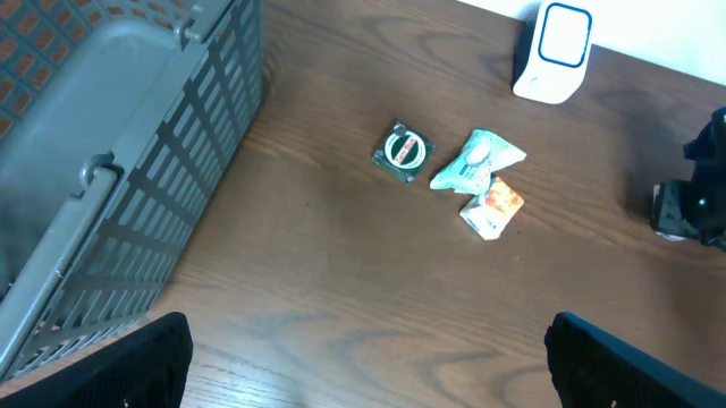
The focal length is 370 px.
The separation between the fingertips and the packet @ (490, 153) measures 0.445 meters.
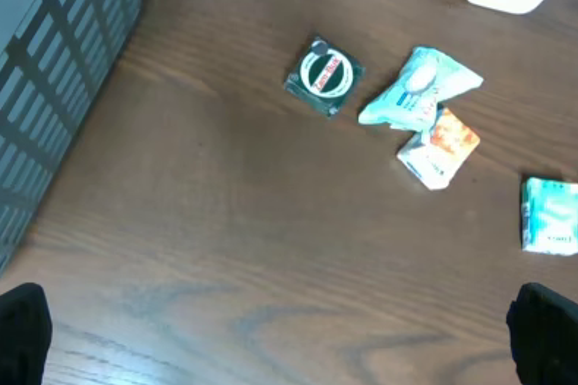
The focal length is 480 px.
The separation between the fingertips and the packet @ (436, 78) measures 0.445 meters.
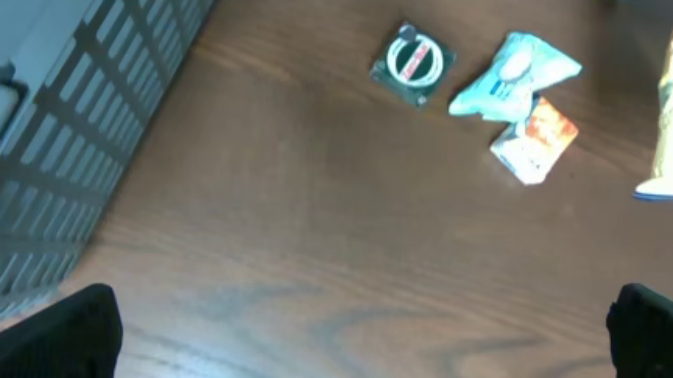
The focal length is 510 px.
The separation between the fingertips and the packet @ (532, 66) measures 0.445 meters.
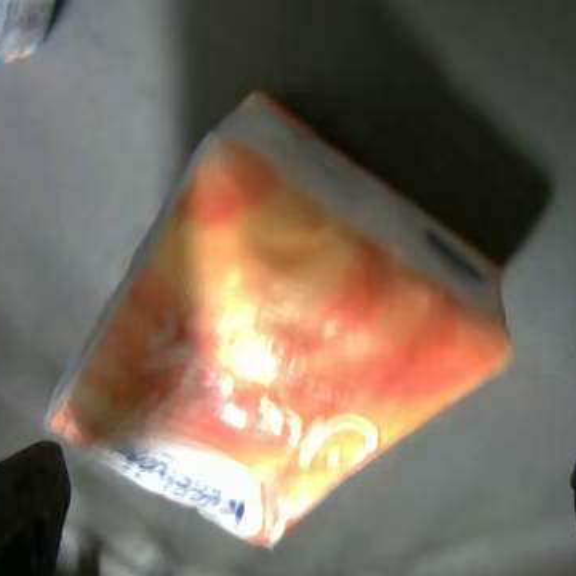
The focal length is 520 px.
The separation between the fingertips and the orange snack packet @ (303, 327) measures 0.038 meters.
